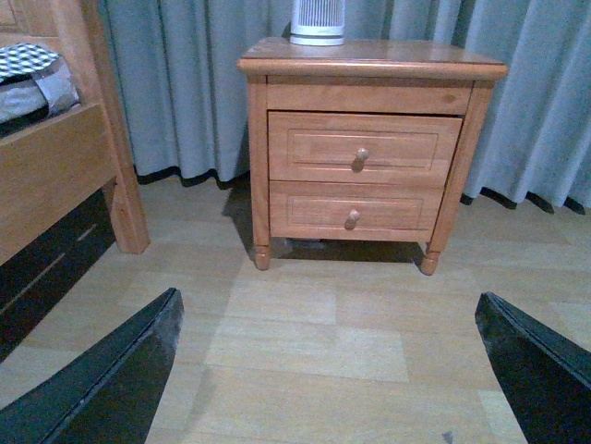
<question>Taking depth into account, what's the distance between the spot at 355,348 and the spot at 569,250?
1) 51.5 cm
2) 36.7 cm
3) 26.2 cm
4) 72.3 cm</question>
<answer>4)</answer>
<question>Which has the lower depth value, the spot at 355,348 or the spot at 244,48?
1) the spot at 244,48
2) the spot at 355,348</question>
<answer>2)</answer>
<question>Has the spot at 367,35 got more than 40 cm of space between it and the camera?
1) No
2) Yes</question>
<answer>2)</answer>
<question>dist the spot at 244,48 to the spot at 313,236?
1) 103.5 cm
2) 198.3 cm
3) 54.0 cm</question>
<answer>3)</answer>
<question>Checking: how far is the spot at 569,250 from my camera right now?
1) 26.4 cm
2) 100.5 cm
3) 51.5 cm</question>
<answer>2)</answer>
